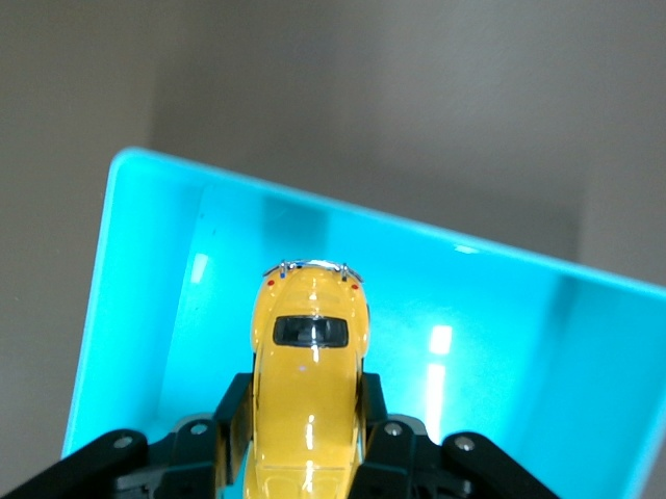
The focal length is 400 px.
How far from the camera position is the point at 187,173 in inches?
9.87

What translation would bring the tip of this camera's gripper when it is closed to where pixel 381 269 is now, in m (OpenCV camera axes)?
(0.047, -0.045, 0.152)

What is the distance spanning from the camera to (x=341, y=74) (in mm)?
300

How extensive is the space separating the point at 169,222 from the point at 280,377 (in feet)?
0.652

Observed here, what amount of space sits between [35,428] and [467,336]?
39.3 centimetres

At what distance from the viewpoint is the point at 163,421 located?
342mm

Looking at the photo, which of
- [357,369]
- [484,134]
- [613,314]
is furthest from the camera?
[484,134]

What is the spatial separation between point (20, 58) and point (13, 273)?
7.06 inches

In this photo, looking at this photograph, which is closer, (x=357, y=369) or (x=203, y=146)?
(x=357, y=369)

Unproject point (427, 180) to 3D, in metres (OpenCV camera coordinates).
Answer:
(0.069, -0.053, 0.304)

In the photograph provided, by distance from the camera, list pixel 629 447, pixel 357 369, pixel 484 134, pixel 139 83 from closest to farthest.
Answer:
pixel 357 369 < pixel 629 447 < pixel 484 134 < pixel 139 83

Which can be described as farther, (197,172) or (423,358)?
(423,358)

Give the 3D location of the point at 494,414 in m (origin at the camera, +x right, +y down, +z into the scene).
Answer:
(0.128, 0.131, 0.322)

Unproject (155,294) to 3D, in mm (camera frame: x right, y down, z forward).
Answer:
(-134, 33, 299)

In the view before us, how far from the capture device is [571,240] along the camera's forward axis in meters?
0.299

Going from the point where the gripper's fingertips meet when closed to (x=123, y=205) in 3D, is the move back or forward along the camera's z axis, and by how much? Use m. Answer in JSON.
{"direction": "forward", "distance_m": 0.075}

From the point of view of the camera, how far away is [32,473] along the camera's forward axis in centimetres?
37.1

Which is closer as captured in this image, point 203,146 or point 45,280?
point 203,146

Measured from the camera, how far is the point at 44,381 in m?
0.358

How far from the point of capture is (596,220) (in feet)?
0.968

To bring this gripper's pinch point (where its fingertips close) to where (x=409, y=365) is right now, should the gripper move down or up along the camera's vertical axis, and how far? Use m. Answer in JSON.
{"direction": "down", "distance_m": 0.032}

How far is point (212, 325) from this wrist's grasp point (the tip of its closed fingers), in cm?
19.3

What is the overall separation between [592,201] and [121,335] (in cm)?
34.4

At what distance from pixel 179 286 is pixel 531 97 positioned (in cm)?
30.6

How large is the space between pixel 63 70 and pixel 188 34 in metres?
0.108

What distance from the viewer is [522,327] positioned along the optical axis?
1.020 ft

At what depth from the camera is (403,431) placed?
0.114 meters
